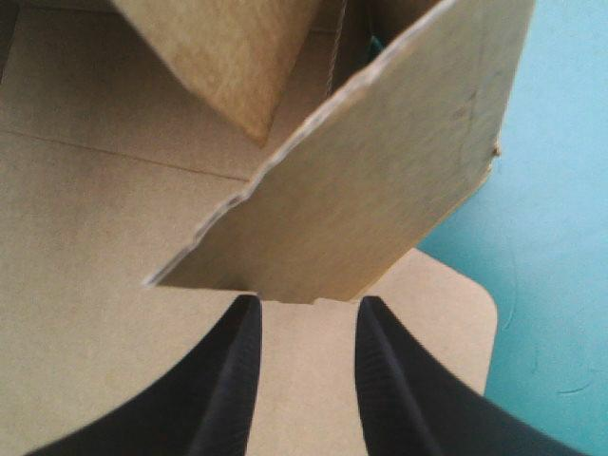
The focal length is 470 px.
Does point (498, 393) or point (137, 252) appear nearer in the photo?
point (498, 393)

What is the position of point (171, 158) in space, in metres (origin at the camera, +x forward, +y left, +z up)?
(0.305, 0.085, 0.031)

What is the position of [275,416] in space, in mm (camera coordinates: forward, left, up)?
(269, 16, -120)

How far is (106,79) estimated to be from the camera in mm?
326

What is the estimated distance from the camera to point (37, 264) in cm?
33.2

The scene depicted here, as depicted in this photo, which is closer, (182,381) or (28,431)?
(182,381)

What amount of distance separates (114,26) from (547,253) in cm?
30.7

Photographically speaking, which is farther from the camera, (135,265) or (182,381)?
(135,265)

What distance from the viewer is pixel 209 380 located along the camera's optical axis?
0.259 ft

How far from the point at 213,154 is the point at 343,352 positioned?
14.3 cm

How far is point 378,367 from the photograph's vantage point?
0.306 ft

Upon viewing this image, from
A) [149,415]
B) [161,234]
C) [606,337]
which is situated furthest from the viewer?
[161,234]

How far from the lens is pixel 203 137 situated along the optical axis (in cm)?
29.9

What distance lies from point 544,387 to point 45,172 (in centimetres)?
33.8

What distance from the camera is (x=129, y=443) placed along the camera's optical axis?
0.06 metres

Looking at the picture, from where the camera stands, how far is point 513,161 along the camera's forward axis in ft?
0.81

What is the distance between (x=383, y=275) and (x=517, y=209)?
0.252 ft

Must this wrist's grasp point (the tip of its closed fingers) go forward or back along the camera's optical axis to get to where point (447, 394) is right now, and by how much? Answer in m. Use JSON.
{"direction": "back", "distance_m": 0.046}

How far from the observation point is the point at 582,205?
234 mm

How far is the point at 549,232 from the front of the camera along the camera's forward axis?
0.778 feet

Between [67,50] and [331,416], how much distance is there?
30.2 cm

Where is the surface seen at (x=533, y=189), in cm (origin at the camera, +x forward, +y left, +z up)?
(24.1, -11.7, 0.8)

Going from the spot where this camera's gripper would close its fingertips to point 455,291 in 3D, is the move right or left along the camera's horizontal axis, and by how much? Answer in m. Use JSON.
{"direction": "right", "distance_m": 0.079}

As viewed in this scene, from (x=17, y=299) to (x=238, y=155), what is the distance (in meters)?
0.20

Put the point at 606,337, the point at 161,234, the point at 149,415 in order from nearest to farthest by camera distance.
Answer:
the point at 149,415
the point at 606,337
the point at 161,234

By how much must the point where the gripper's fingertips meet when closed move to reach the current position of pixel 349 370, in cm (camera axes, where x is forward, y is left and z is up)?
(13.6, -2.4, -5.8)

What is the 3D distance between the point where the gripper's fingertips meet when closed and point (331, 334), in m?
0.15
